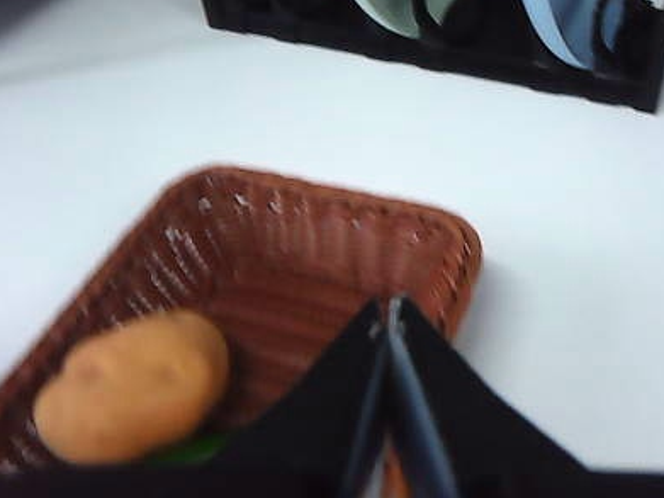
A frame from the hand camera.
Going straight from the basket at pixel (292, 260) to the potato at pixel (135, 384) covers 5 inches.
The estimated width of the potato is 2 inches.
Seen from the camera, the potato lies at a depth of 14 inches.
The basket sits 18 inches from the camera.
